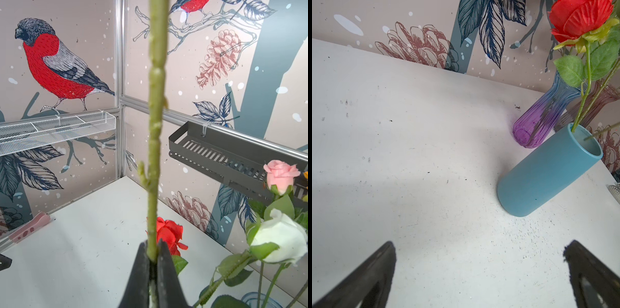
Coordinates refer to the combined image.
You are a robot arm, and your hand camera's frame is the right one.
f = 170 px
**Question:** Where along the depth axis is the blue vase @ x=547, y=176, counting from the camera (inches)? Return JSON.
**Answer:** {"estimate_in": 11.9}

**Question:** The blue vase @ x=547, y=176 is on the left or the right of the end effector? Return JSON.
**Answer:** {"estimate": "right"}

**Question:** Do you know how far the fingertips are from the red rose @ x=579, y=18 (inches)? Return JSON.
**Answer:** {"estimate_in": 10.4}

